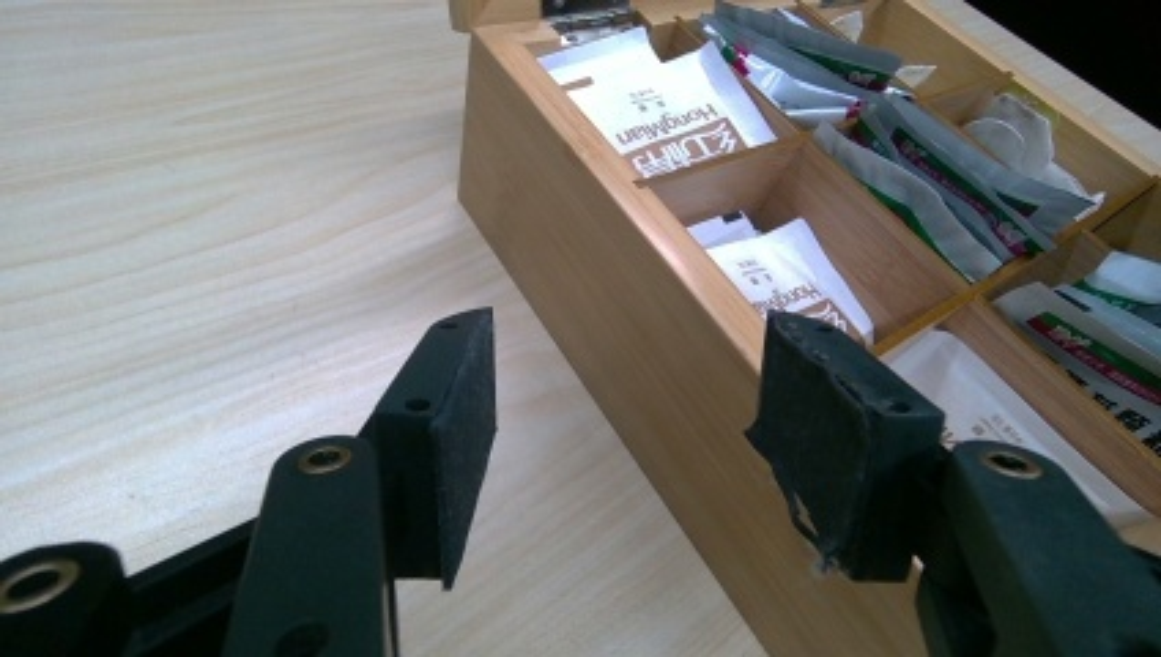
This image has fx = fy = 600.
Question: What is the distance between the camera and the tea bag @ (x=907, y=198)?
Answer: The estimated depth of the tea bag @ (x=907, y=198) from the camera is 18.4 cm.

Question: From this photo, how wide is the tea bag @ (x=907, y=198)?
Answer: Width-wise, the tea bag @ (x=907, y=198) comes in at 1.3 cm.

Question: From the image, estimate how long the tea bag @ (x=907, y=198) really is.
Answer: Taking its longest dimension, the tea bag @ (x=907, y=198) measures about 6.3 cm.

